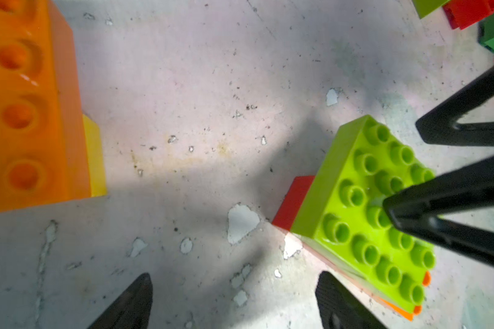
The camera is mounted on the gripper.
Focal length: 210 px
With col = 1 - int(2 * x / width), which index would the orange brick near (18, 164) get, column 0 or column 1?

column 1

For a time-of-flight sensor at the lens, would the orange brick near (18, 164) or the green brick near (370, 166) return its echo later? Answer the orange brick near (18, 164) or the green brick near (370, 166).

the green brick

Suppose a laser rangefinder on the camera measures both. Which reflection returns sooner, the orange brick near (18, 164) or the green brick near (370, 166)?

the orange brick

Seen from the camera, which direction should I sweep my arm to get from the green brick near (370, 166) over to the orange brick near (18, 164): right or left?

left

